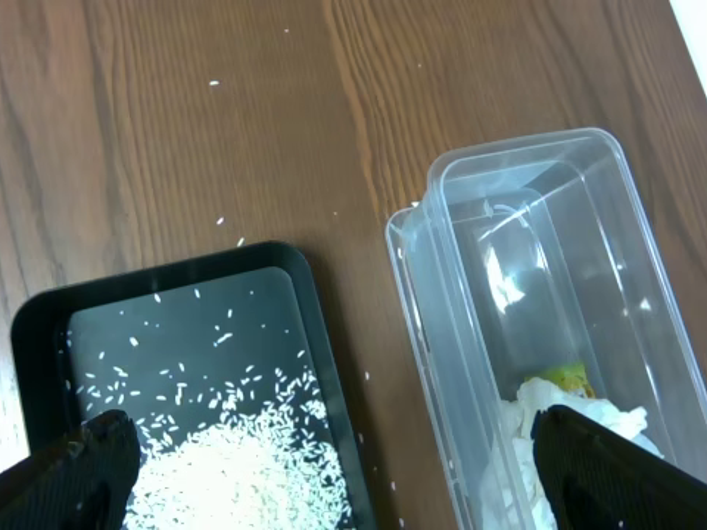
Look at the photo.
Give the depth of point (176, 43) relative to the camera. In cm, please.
37.0 cm
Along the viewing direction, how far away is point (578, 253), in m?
0.363 m
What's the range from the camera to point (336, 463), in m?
0.334 m
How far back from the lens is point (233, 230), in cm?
35.2 cm
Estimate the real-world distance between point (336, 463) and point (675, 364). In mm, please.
227 mm
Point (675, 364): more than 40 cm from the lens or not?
No
